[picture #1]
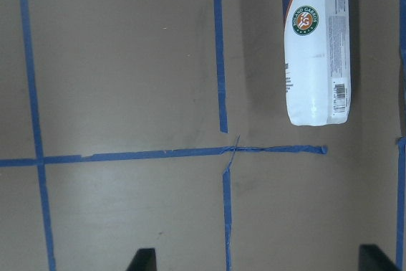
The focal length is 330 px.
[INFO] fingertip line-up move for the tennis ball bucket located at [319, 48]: Right 8.1cm, then up 12.9cm
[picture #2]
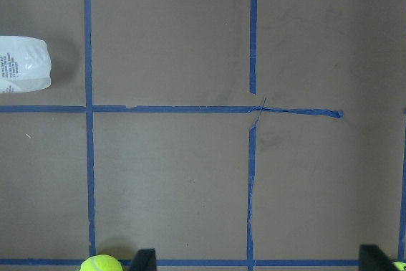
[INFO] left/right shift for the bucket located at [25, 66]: Left 27.5cm
